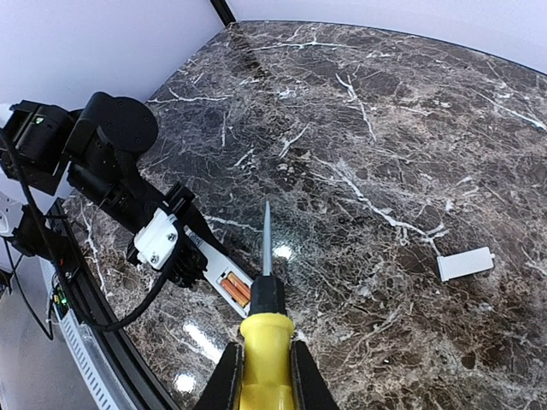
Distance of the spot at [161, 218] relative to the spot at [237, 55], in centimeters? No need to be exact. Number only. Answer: 51
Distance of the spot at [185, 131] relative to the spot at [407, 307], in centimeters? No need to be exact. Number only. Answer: 48
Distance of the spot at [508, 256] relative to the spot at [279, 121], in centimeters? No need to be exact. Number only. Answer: 37
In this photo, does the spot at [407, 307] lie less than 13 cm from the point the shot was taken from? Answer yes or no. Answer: No
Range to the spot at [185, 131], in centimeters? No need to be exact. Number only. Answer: 54
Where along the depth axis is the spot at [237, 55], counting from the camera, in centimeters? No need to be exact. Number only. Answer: 62
